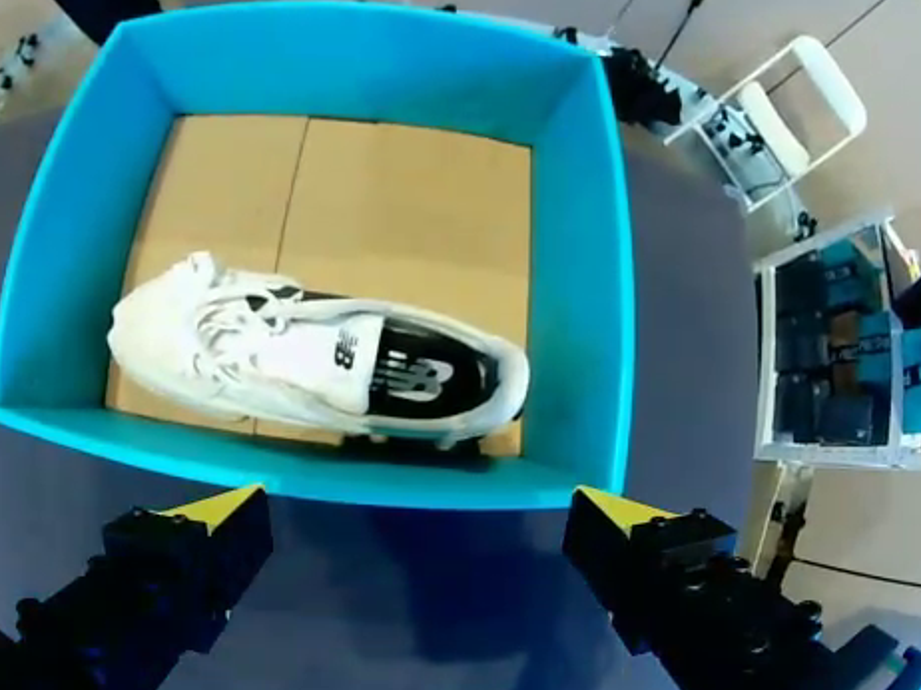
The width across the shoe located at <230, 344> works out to 7.2 cm.
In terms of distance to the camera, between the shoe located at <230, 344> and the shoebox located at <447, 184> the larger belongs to the shoebox.
